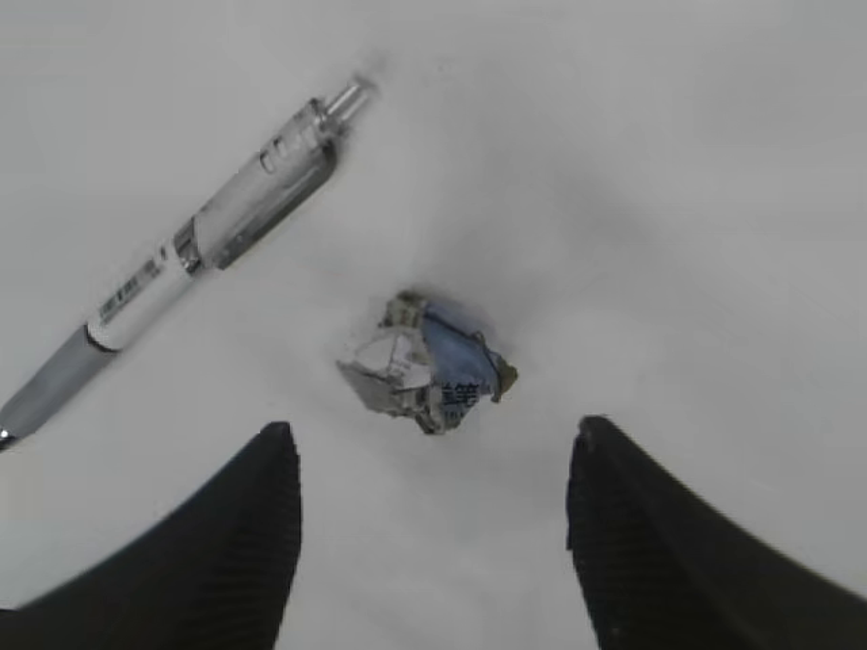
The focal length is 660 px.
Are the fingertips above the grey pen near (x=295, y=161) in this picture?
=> no
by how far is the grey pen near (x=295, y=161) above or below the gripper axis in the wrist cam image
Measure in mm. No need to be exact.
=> 38 mm up
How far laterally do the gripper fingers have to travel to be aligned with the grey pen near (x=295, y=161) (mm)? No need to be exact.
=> 30 mm left
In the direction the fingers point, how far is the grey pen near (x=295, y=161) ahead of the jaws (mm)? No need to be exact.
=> 56 mm
